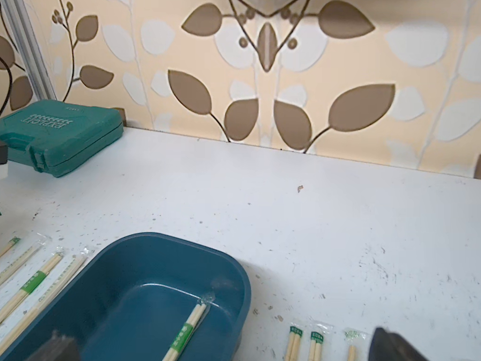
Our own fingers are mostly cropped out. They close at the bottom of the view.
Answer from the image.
Which way is the dark teal plastic tray at [124, 307], left or right of the gripper jaws?
Answer: left
Please estimate how far the dark teal plastic tray at [124, 307] lies ahead of the gripper tips along its pointing axis. (Unit: inches)
Answer: 7.3 in
